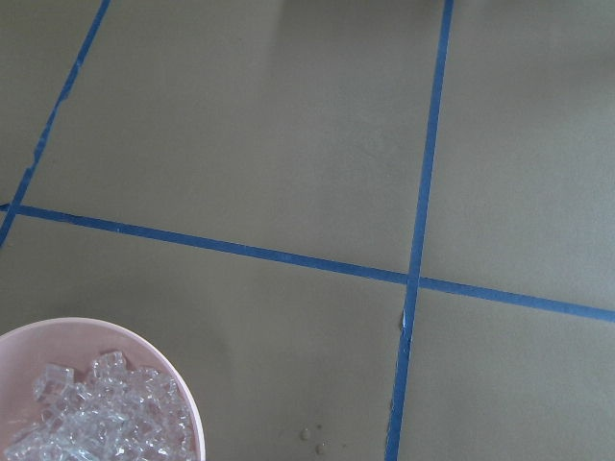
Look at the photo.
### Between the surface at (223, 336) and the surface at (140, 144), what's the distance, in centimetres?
22 cm

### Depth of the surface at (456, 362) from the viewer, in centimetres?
39 cm

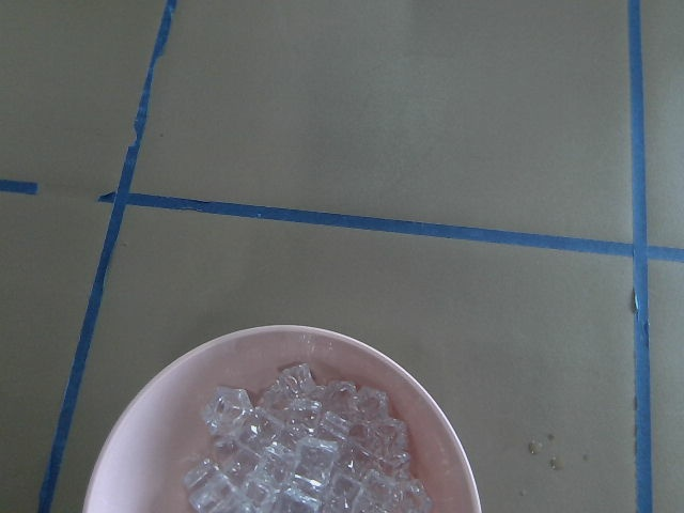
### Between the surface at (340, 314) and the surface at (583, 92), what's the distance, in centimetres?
27 cm

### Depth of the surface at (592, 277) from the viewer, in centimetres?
37 cm

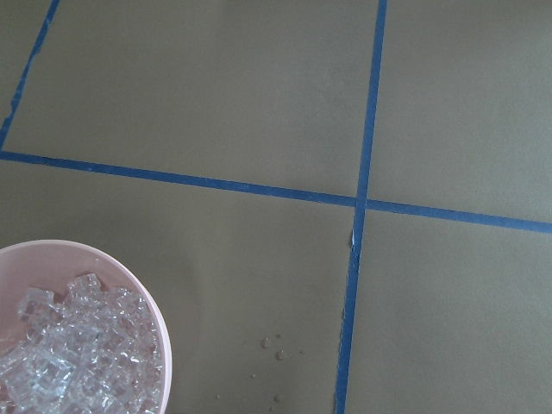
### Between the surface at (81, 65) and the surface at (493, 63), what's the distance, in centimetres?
47 cm

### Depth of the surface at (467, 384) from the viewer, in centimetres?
35 cm

